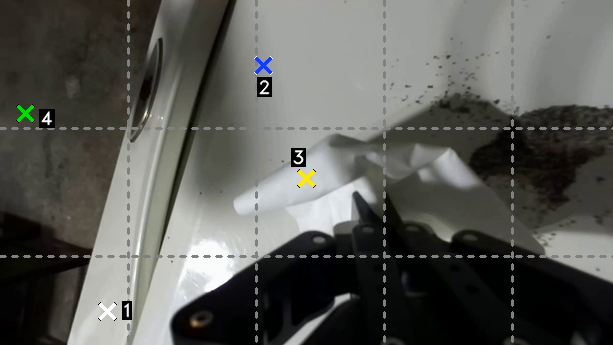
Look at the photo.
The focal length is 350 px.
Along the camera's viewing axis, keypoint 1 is 30.1 cm out.
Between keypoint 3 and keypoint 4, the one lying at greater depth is keypoint 4.
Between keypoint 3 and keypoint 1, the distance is 25.2 cm.
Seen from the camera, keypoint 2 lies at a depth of 22.1 cm.
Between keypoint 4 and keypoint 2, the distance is 165.9 cm.
